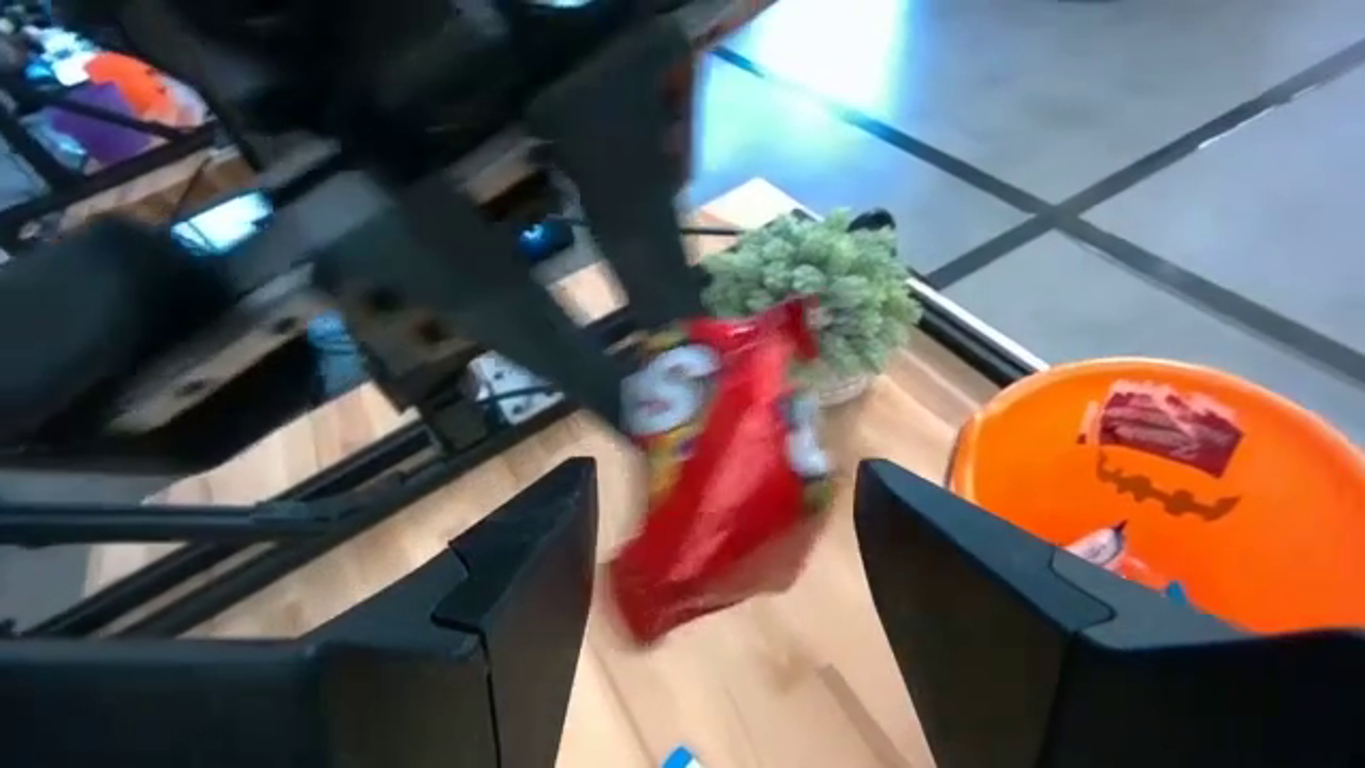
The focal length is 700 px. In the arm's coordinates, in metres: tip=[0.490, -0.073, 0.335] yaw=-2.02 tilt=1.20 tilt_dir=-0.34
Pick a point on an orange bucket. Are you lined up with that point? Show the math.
Orange bucket: at (1142, 481)
Spot straight below the gripper: (746, 496)
Gap right in the image ≈ 0.182 m
Gap up in the image ≈ 0.177 m
Image right, in the arm's axes = (cos(yaw), sin(yaw)) = (cos(-2.02), sin(-2.02)) = (-0.434, -0.901)
Image up, in the arm's axes = (-sin(yaw), cos(yaw)) = (0.901, -0.434)
Move = gap right · image right + gap up · image up = 0.182 · (-0.434, -0.901) + 0.177 · (0.901, -0.434) = (0.080, -0.241) m
Goal = tip + move = (0.490, -0.073) + (0.080, -0.241) = (0.570, -0.314) m
Distance to move = √(0.080² + (-0.241)²) = 0.254 m
Lined up (within 0.02 m)? 0.254 ≥ 0.02, so no
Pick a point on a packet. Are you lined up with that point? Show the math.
Packet: at (715, 496)
Spot straight below the gripper: (746, 496)
Gap right in the image ≈ -0.002 m
Gap up in the image ≈ -0.009 m
Image right, in the arm's axes = (cos(yaw), sin(yaw)) = (cos(-2.02), sin(-2.02)) = (-0.434, -0.901)
Image up, in the arm's axes = (-sin(yaw), cos(yaw)) = (0.901, -0.434)
Move = gap right · image right + gap up · image up = -0.002 · (-0.434, -0.901) + (-0.009) · (0.901, -0.434) = (-0.007, 0.006) m
Goal = tip + move = (0.490, -0.073) + (-0.007, 0.006) = (0.483, -0.067) m
Distance to move = √((-0.007)² + 0.006²) = 0.009 m
Lined up (within 0.02 m)? 0.009 < 0.02, so yes
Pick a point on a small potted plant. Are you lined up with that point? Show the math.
Small potted plant: at (822, 280)
Spot straight below the gripper: (746, 496)
Gap right in the image ≈ 0.034 m
Gap up in the image ≈ 0.313 m
Image right, in the arm's axes = (cos(yaw), sin(yaw)) = (cos(-2.02), sin(-2.02)) = (-0.434, -0.901)
Image up, in the arm's axes = (-sin(yaw), cos(yaw)) = (0.901, -0.434)
Move = gap right · image right + gap up · image up = 0.034 · (-0.434, -0.901) + 0.313 · (0.901, -0.434) = (0.267, -0.166) m
Goal = tip + move = (0.490, -0.073) + (0.267, -0.166) = (0.757, -0.239) m
Distance to move = √(0.267² + (-0.166)²) = 0.314 m
Lined up (within 0.02 m)? 0.314 ≥ 0.02, so no
